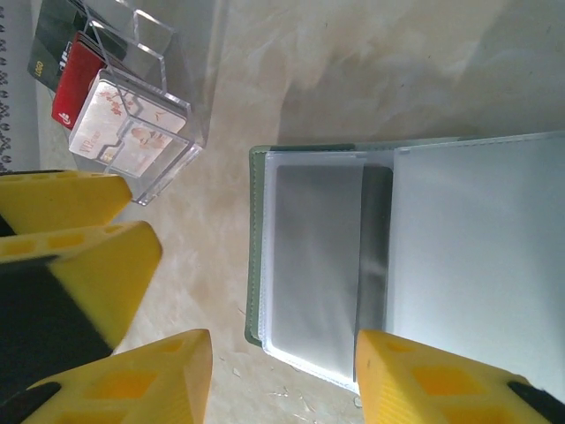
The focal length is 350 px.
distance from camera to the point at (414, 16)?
The estimated depth of the point at (414, 16) from the camera is 12.4 centimetres.
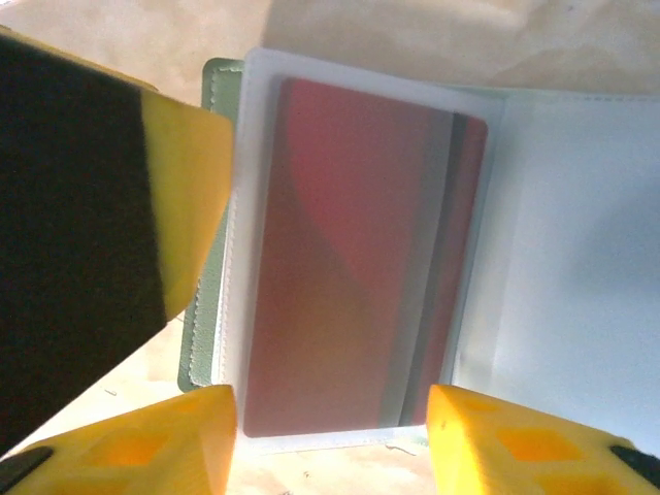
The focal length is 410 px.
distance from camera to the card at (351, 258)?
The estimated depth of the card at (351, 258) from the camera is 9.2 centimetres.
